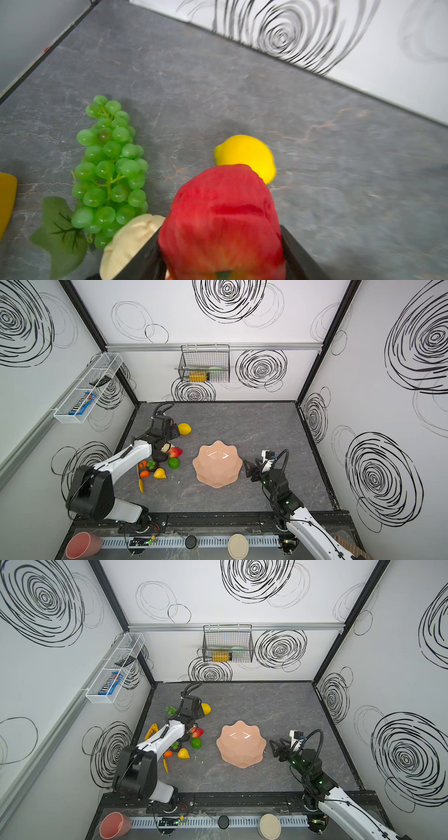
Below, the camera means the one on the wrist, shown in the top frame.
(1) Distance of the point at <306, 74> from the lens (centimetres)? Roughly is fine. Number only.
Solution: 36
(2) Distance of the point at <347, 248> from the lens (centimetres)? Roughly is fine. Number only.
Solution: 24
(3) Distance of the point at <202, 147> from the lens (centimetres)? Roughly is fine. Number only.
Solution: 25
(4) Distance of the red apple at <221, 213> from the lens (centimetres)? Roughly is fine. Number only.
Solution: 7
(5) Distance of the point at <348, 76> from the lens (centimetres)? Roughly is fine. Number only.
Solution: 39
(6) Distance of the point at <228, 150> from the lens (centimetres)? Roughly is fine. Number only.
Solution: 20
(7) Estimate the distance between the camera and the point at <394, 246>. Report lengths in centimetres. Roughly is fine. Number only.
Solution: 26
